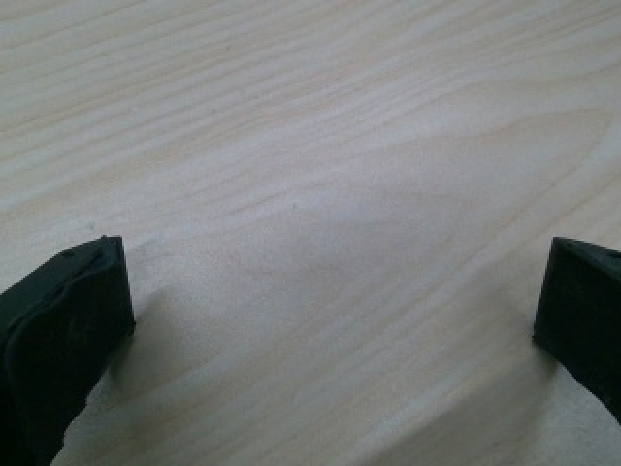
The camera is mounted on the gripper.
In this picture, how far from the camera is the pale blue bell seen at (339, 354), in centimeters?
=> No pale blue bell in view.
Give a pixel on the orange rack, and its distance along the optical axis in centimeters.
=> Orange rack not found.
Looking at this photo, what's the depth of the spot at (160, 395), in centimeters?
=> 9.2 cm.
Not the pixel distance, the real one: how far is the spot at (330, 138) from the spot at (554, 301), in centimeters?
=> 7.0 cm.
